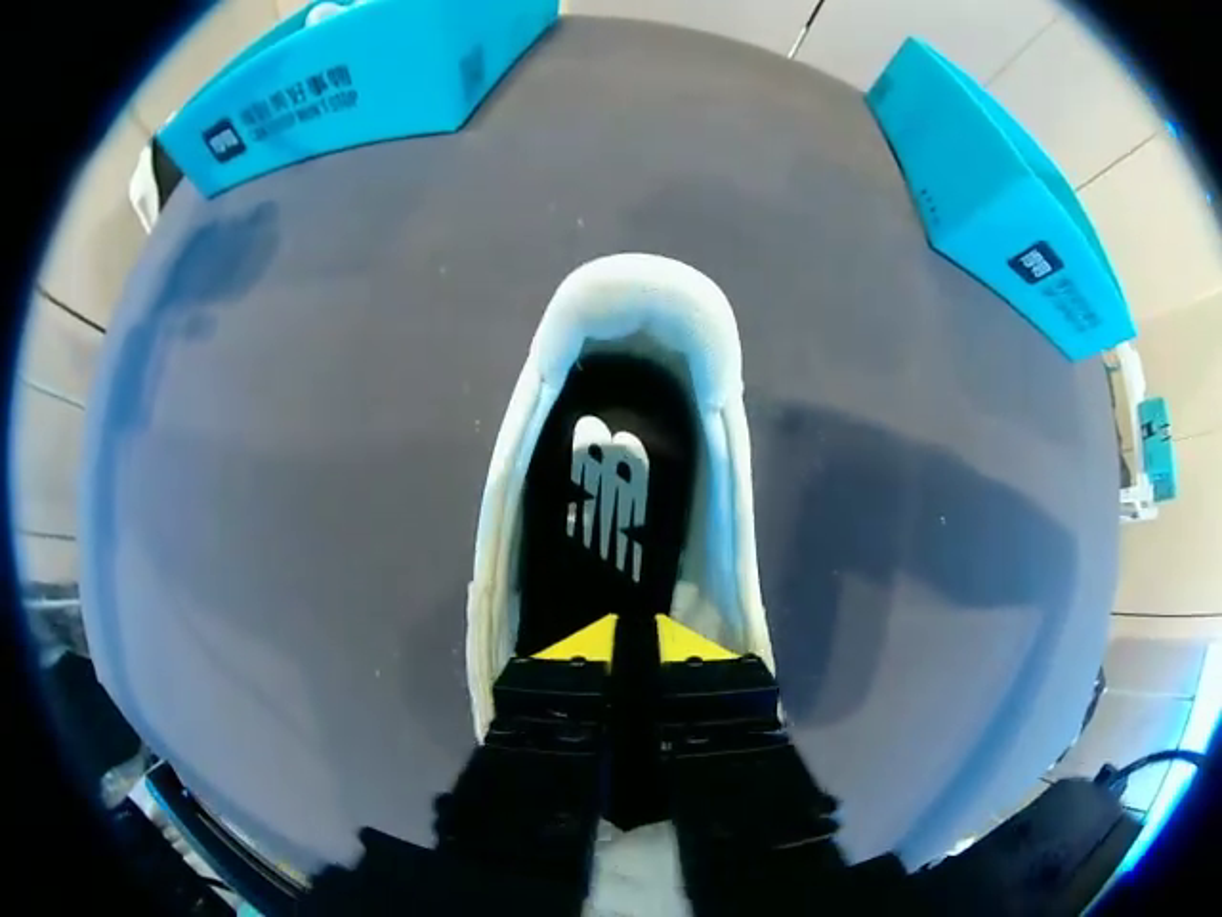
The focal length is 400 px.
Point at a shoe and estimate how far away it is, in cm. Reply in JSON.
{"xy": [617, 507], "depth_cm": 14.5}
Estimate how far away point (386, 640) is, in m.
0.163
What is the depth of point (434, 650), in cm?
16.6
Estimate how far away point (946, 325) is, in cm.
23.9
